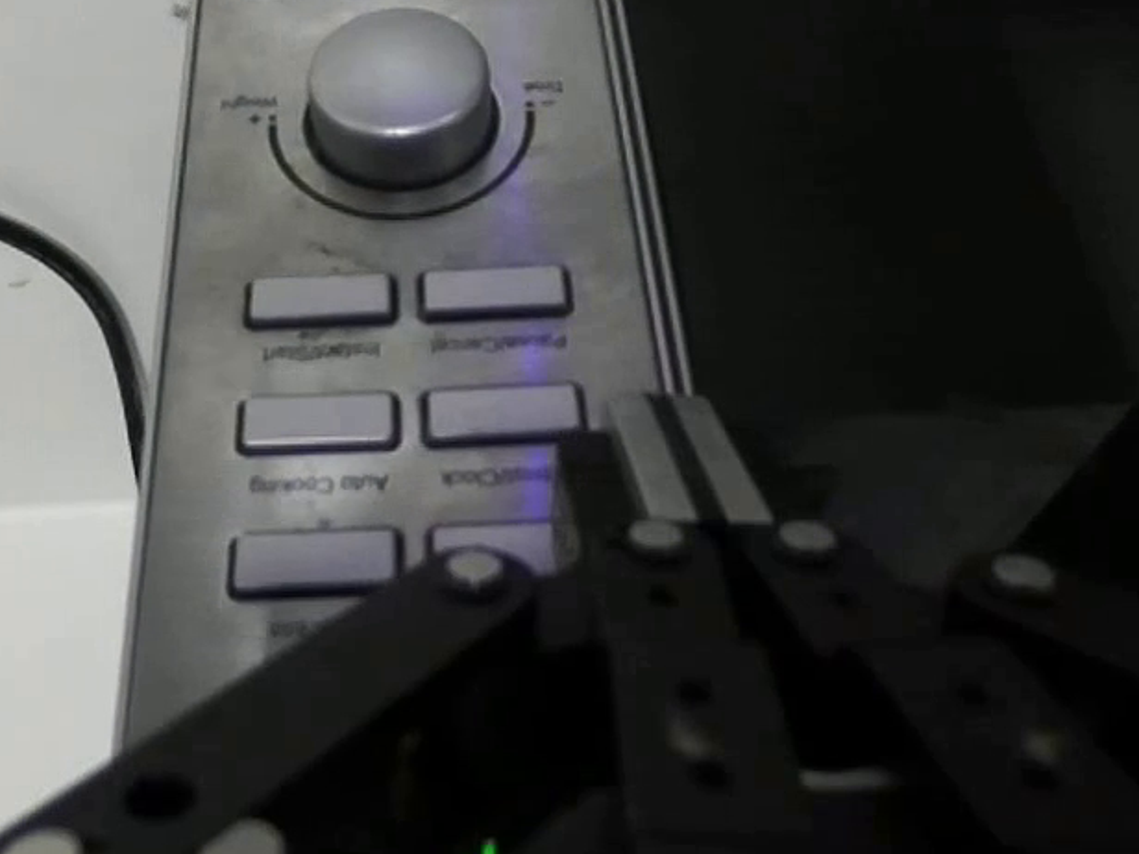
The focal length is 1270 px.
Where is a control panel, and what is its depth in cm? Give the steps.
Pixel: (391, 241)
Edge pixels: (163, 279), (674, 332)
Size in the image = √((674 - 163)² + (332 - 279)²) = 514 px
True size ≈ 8.0 cm
Depth = focal length × true size / size in the image = 1270 × 8.0 / 514 = 19.8 cm
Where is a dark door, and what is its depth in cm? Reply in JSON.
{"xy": [912, 126], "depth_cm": 21.4}
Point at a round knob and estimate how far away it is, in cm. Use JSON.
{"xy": [402, 98], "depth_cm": 20.5}
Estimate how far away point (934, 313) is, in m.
0.193
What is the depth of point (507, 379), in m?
0.186
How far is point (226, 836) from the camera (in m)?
0.087
